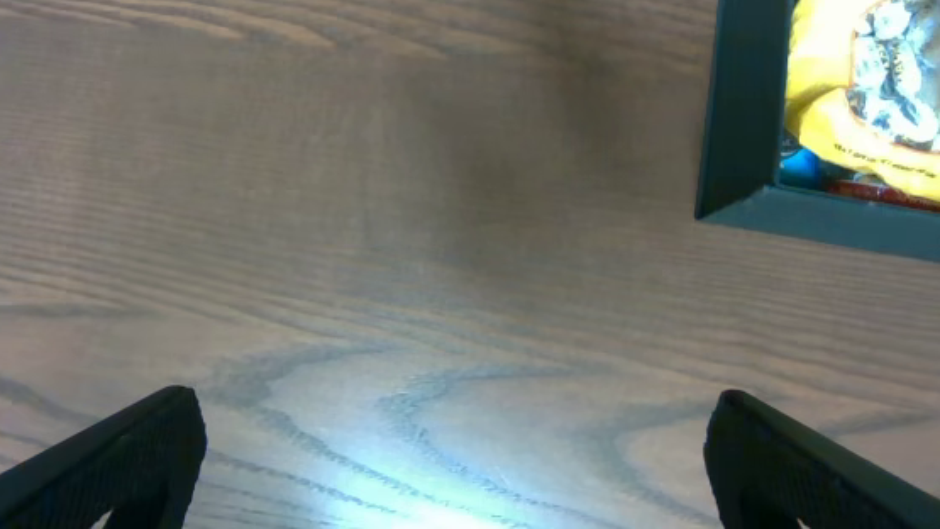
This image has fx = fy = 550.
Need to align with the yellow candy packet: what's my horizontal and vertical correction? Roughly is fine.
right 0.21 meters / up 0.03 meters
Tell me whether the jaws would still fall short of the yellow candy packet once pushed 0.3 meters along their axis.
no
